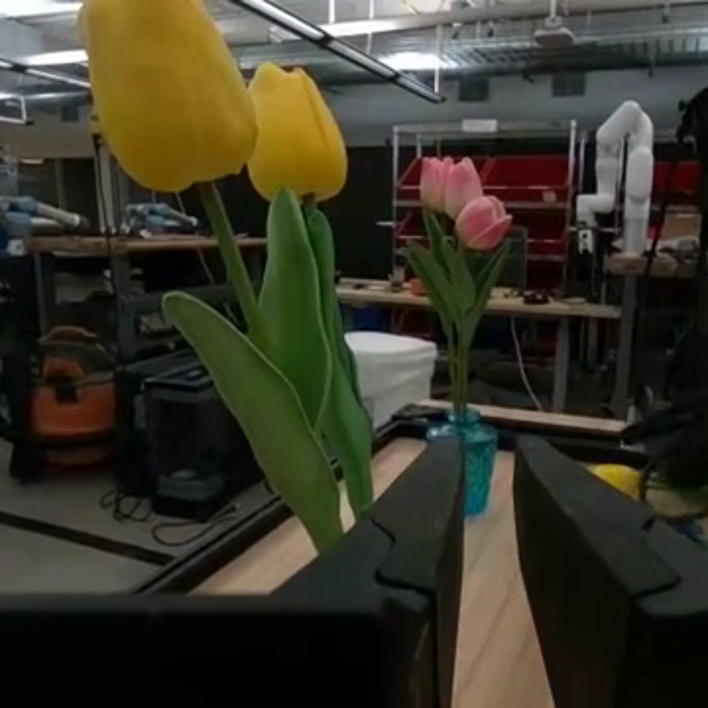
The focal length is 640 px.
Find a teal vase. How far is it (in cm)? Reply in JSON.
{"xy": [476, 433], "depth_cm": 62.9}
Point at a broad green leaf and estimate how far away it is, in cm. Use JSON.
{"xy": [301, 323], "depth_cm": 17.3}
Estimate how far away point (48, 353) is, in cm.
260.3
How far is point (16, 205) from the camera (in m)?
3.304
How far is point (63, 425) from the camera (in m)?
2.583
